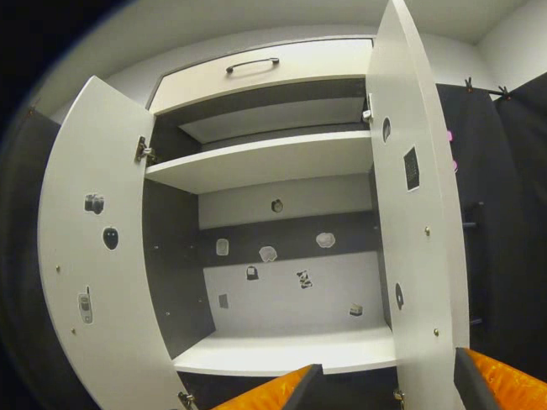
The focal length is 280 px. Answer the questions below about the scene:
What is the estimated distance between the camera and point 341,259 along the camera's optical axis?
697 millimetres

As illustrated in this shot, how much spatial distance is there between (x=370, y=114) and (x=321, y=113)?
236 millimetres

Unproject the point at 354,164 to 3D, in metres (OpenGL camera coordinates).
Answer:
(0.184, 0.112, -0.611)

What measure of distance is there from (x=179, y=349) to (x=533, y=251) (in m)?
1.303

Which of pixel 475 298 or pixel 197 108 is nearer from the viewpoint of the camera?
pixel 197 108

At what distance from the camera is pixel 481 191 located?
2.665 feet

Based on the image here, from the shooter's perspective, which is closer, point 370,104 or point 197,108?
point 370,104

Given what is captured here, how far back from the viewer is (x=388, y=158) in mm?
325

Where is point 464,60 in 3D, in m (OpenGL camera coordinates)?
(1.259, 1.386, -1.440)

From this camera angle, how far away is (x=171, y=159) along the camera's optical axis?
0.660 m

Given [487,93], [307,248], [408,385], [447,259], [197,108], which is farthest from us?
[487,93]

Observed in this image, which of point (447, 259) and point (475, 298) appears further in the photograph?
point (475, 298)

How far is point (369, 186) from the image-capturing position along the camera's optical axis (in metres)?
0.708

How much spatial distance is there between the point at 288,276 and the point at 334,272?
13.0 cm

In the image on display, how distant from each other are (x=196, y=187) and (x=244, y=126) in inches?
8.73

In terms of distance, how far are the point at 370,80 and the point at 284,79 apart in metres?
0.174

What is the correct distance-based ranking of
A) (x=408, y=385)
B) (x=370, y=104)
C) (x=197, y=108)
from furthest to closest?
(x=197, y=108) > (x=370, y=104) > (x=408, y=385)

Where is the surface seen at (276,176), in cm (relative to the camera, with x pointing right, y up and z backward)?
(0.4, 8.1, -69.6)

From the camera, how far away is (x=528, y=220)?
716mm

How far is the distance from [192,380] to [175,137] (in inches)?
26.36

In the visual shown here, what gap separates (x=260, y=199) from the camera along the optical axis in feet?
2.545

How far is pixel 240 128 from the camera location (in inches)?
28.87

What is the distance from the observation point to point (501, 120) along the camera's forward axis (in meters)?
0.868
